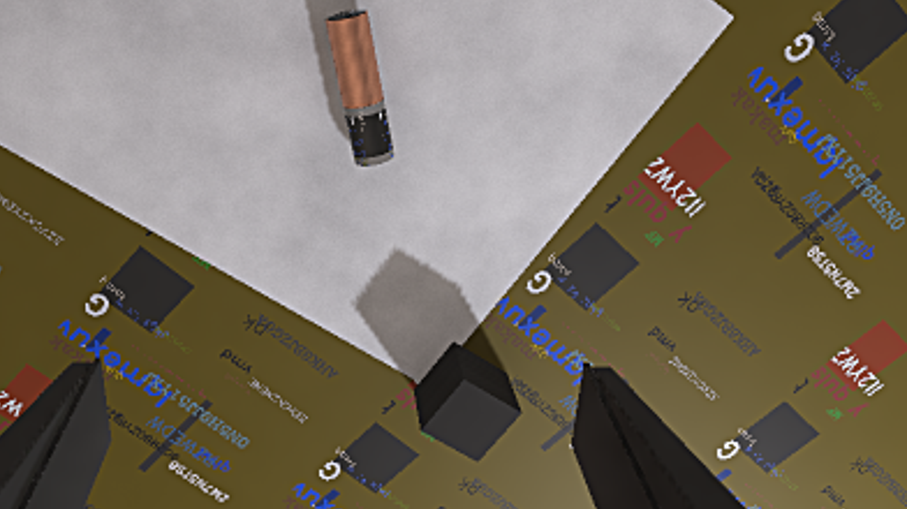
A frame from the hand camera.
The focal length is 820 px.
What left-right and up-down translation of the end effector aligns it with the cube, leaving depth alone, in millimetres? Right: 58 mm and down: 162 mm
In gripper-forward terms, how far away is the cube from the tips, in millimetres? 224 mm
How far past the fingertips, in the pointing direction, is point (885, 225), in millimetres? 266 mm
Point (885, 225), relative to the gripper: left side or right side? Right
